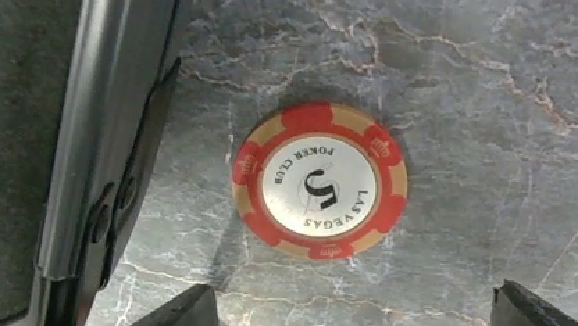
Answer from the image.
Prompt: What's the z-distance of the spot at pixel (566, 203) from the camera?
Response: It's 5.4 in away.

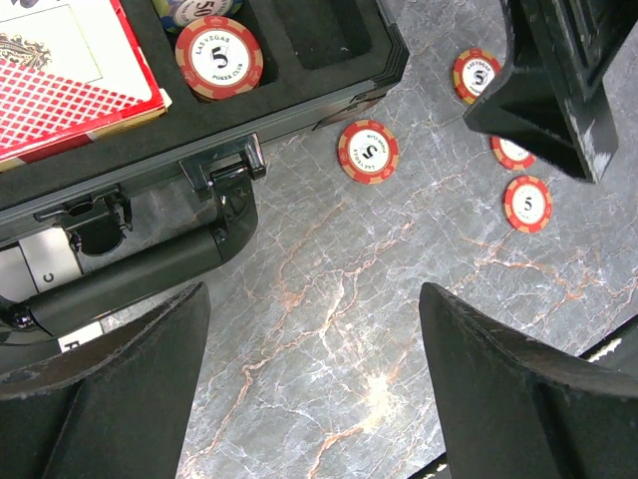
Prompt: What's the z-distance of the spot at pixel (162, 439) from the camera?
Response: It's 4.0 in away.

